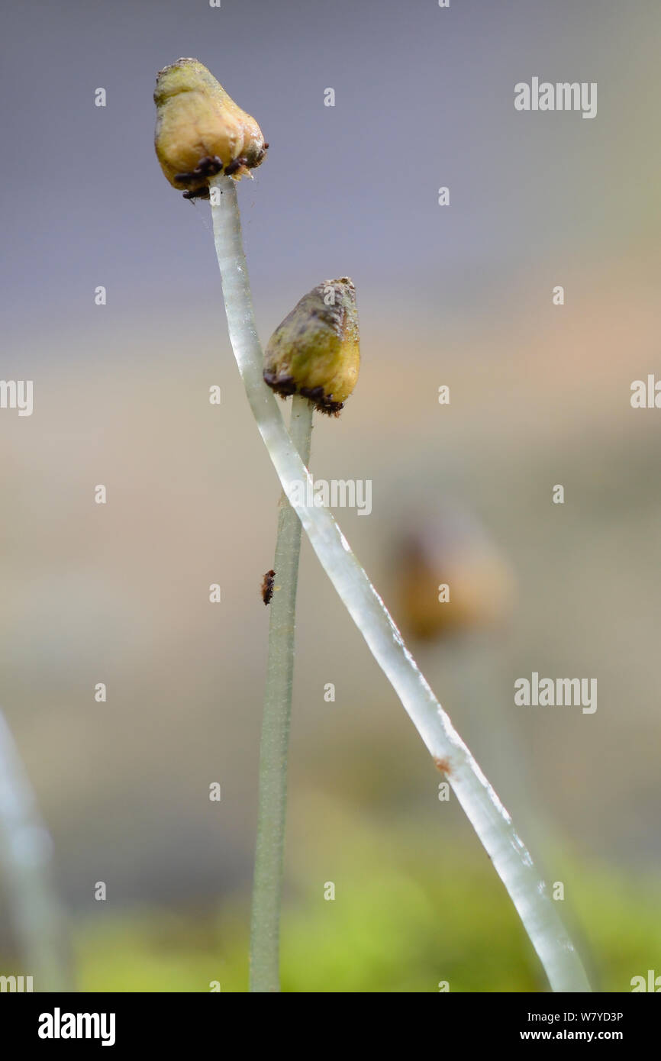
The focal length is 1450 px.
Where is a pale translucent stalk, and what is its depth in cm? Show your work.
Position in the image: (383, 629)
Endpoints: (211, 184), (568, 986)
Apparent span = √((568 − 211)² + (986 − 184)²) = 878 px
Real span ≈ 4.3 cm
Distance from the camera = focal length × real span / apparent span = 1450 × 4.3 / 878 = 7.1 cm
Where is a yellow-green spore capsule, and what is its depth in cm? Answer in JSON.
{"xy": [201, 130], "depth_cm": 7.2}
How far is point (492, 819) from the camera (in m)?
0.070
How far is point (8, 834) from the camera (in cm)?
7.5
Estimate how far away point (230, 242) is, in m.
0.073
